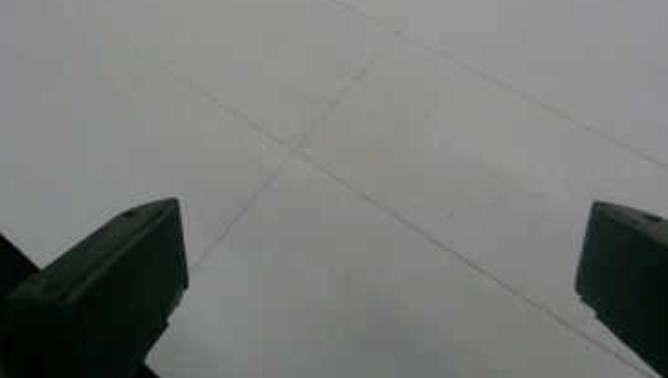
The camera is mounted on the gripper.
Is it the case that the spot at (331,48) lies farther from the camera than the spot at (367,217)? (Y/N) -> Y
distance the spot at (39,250) and the spot at (501,323) -> Straight line: 8.0 inches.
how far away is the spot at (39,250) from the camera in this shot -> Maybe 7.1 inches.
camera to the spot at (628,13) distance pls -> That's 8.7 inches.
distance the spot at (331,48) and the spot at (505,226) -> It comes to 5.1 inches.
What's the camera depth reading for the spot at (81,222)? -> Its depth is about 7.2 inches.
Distance of the spot at (81,222) relative to the spot at (367,217)? -> Around 5.1 inches.
